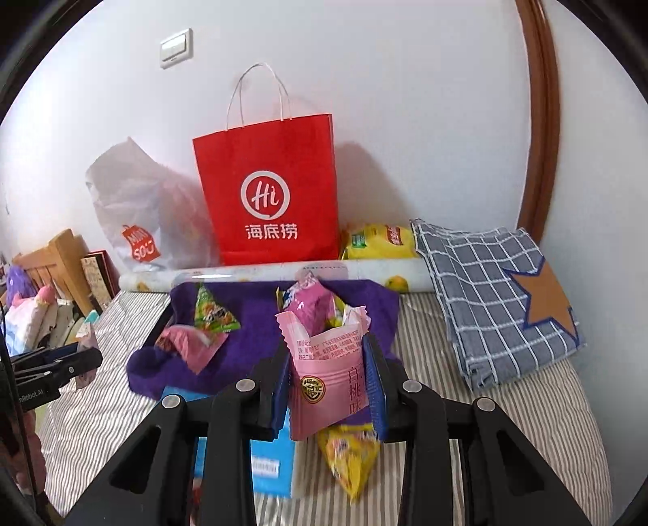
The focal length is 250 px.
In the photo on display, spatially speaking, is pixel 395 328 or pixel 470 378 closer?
pixel 470 378

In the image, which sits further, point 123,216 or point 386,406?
point 123,216

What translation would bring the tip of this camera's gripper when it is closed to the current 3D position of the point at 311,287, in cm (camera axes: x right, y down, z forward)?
(-2.3, -2.2, 18.9)

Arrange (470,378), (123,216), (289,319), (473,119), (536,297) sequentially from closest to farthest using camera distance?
(289,319) → (470,378) → (536,297) → (123,216) → (473,119)

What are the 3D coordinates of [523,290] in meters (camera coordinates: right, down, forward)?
(0.326, 0.024, 0.323)

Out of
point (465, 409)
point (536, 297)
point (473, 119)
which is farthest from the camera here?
point (473, 119)

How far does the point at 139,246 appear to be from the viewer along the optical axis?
392 millimetres

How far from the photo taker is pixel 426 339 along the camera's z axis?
31.9cm

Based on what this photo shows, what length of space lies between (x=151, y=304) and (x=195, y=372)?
243 mm

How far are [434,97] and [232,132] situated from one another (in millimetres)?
375

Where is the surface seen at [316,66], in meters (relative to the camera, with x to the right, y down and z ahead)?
(-0.023, -0.390, 0.342)

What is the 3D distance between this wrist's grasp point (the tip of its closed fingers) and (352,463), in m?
0.118

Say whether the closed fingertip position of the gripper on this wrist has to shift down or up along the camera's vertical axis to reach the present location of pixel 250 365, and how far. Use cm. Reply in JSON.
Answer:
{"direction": "down", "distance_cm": 7.8}

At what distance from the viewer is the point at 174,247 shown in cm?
40.4

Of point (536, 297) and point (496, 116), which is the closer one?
point (536, 297)

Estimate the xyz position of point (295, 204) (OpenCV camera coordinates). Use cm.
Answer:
(-5.2, -11.0, 37.7)

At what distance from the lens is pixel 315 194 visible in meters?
0.362

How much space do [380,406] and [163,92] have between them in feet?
2.157

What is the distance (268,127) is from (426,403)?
1.195ft

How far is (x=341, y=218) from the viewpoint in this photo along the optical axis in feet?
1.705

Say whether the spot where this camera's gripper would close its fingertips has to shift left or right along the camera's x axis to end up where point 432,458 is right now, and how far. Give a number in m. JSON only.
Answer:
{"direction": "right", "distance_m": 0.024}

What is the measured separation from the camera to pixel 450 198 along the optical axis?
47.6 cm

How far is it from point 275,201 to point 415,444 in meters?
0.378

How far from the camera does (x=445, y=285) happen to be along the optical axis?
31.4 cm

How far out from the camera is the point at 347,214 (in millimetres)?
514

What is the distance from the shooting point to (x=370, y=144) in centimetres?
43.0

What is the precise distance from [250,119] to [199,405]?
1.645 feet
